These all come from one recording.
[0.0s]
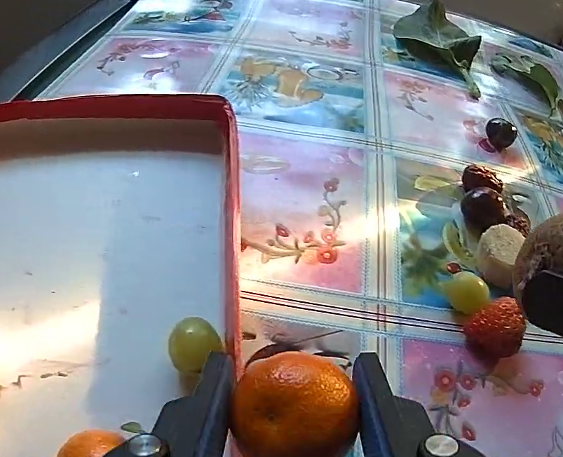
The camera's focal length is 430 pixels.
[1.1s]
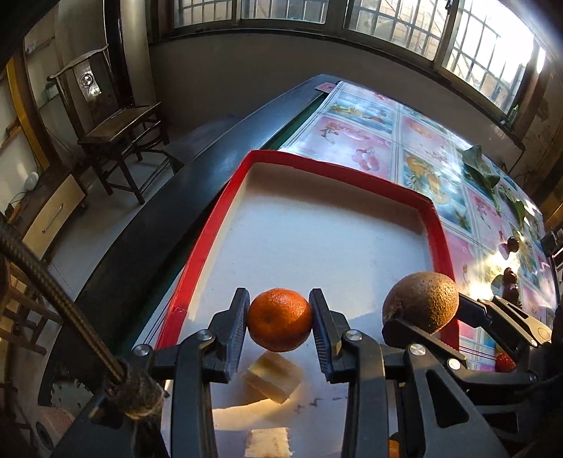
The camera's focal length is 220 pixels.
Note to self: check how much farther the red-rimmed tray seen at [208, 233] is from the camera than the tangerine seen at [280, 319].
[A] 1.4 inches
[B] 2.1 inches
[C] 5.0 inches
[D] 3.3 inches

B

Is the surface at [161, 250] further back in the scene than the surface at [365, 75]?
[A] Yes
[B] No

B

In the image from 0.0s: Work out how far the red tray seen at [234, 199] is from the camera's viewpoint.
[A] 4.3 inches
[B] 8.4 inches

B

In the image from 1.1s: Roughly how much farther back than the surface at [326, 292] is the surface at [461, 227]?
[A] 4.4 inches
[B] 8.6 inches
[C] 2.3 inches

C

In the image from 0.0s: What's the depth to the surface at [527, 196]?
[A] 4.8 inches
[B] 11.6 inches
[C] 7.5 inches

B

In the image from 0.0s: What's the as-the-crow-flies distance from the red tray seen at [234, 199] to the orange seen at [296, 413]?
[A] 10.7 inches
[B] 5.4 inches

B

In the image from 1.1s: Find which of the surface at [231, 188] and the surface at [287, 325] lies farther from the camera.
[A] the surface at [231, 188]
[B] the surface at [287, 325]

A

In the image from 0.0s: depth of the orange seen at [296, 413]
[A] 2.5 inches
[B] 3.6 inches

B

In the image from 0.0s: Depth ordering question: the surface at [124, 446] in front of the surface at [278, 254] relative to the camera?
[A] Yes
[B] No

A

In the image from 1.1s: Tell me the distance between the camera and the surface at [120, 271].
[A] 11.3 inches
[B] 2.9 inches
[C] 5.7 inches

C

